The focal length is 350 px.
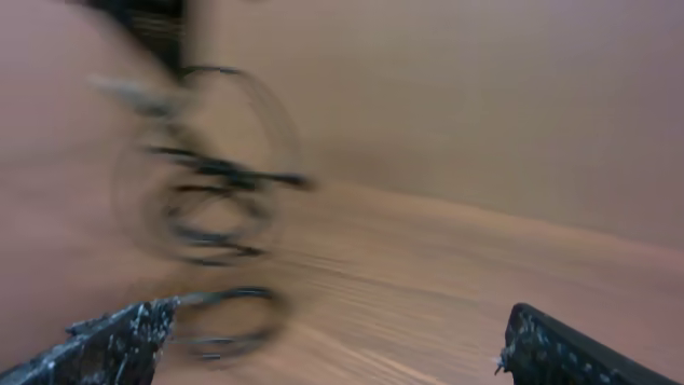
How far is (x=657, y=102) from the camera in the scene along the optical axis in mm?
460

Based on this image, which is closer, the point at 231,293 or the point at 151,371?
the point at 151,371

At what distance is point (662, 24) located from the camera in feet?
1.424

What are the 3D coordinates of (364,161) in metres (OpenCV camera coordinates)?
(0.043, -0.062, 0.693)

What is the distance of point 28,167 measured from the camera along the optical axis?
2.462ft

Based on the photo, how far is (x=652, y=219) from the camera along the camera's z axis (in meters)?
0.504

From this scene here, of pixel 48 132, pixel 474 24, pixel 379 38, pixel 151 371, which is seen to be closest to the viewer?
pixel 151 371

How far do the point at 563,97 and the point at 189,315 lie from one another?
1.862ft

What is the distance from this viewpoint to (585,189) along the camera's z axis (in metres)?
0.530

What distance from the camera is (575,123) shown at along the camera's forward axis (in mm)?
510

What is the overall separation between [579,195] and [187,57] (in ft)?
1.857

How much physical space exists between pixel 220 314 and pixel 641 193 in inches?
23.02

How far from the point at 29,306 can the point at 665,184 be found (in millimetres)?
799

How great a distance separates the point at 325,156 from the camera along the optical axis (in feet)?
2.401

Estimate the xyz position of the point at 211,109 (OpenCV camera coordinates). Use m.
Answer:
(-0.315, -0.202, 0.843)

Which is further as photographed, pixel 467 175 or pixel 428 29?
pixel 467 175

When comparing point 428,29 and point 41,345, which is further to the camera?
point 428,29

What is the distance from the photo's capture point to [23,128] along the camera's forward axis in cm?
80.3

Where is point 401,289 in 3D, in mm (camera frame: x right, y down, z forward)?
(69, 112, 406)

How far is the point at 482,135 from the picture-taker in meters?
0.575

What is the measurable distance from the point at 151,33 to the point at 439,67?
0.459 metres

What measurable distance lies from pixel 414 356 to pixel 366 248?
183 mm

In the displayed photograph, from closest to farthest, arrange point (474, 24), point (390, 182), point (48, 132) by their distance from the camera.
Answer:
1. point (474, 24)
2. point (390, 182)
3. point (48, 132)
